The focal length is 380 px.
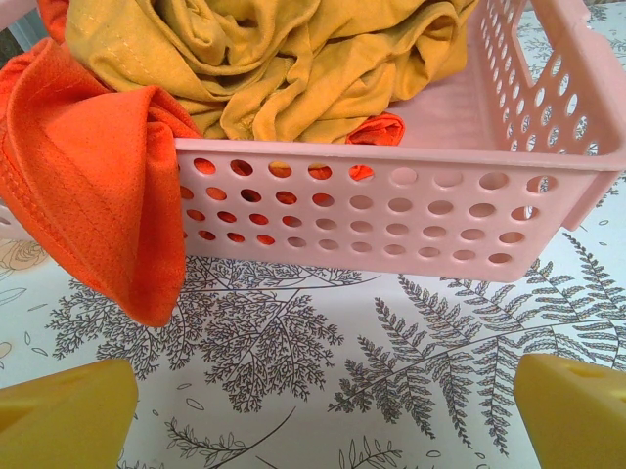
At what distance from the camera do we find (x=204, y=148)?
0.13 m

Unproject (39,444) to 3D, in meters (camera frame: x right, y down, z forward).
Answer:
(-0.047, 0.036, 0.065)

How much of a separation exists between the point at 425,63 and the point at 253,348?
19.1cm

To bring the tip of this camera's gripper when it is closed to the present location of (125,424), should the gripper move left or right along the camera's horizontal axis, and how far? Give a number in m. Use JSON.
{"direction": "left", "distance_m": 0.048}

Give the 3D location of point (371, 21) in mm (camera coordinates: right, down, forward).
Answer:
(29, -113, 201)

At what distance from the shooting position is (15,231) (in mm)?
210

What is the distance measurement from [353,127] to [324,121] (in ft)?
0.06

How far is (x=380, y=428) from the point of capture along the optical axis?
14.5cm

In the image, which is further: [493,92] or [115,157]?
[493,92]

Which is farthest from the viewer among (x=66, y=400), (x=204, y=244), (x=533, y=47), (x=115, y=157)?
(x=533, y=47)

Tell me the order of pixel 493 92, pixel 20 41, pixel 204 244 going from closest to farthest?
pixel 204 244
pixel 493 92
pixel 20 41

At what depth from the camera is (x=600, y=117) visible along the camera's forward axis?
0.416 ft

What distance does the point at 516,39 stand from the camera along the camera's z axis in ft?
0.73

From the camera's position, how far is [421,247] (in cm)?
16.3

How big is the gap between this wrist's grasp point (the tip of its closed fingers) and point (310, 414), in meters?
0.07

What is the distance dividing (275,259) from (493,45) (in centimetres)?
21.4

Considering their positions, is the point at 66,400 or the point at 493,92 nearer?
the point at 66,400

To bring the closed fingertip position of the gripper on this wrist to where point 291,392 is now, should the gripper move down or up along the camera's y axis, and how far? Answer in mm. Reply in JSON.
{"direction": "down", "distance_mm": 30}

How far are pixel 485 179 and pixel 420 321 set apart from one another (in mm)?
72

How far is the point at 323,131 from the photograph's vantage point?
197 mm

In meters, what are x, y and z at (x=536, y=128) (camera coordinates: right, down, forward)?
(0.105, -0.051, 0.179)

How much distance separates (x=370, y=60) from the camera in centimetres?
20.0

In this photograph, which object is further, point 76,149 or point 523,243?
point 523,243

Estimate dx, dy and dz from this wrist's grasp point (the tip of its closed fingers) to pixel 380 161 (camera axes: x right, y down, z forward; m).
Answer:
(0.019, -0.058, 0.030)

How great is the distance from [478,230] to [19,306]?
0.23m

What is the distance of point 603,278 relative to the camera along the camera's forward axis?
0.576 feet

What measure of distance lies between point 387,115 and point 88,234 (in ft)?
0.56
